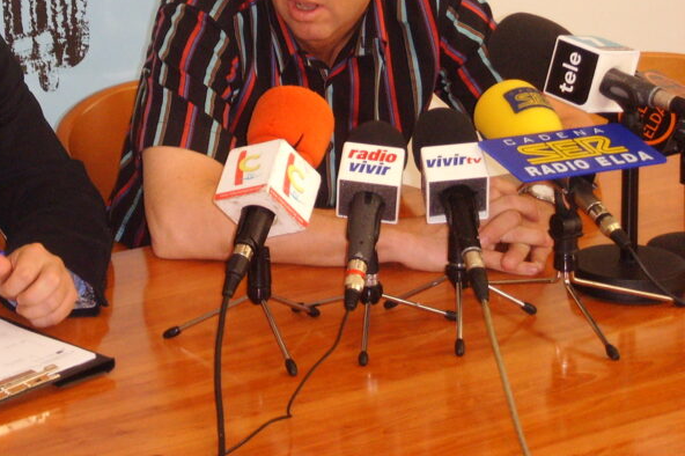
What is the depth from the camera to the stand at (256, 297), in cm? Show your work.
Opposite edges: (163, 338), (267, 248)
Physical size parallel to the image plane ≈ 14.2 cm
Size in pixels = √((267 − 163)² + (338 − 248)²) = 138 px
Focal length ≈ 2240 px
Distance = focal length × physical size ÷ size in pixels = 2240 × 14.2 ÷ 138 = 230.5 cm
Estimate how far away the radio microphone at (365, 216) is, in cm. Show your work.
Opposite edges: (377, 122), (352, 311)
Physical size parallel to the image plane ≈ 19.9 cm
Size in pixels = √((377 − 352)² + (311 − 122)²) = 191 px
Distance = focal length × physical size ÷ size in pixels = 2240 × 19.9 ÷ 191 = 233.4 cm
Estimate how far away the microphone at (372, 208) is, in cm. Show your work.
Opposite edges: (376, 122), (351, 311)
Physical size parallel to the image plane ≈ 19.9 cm
Size in pixels = √((376 − 351)² + (311 − 122)²) = 191 px
Distance = focal length × physical size ÷ size in pixels = 2240 × 19.9 ÷ 191 = 233.4 cm
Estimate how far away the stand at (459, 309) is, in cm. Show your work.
Opposite edges: (382, 298), (536, 312)
Physical size parallel to the image plane ≈ 16.1 cm
Size in pixels = √((536 − 382)² + (312 − 298)²) = 155 px
Distance = focal length × physical size ÷ size in pixels = 2240 × 16.1 ÷ 155 = 232.7 cm
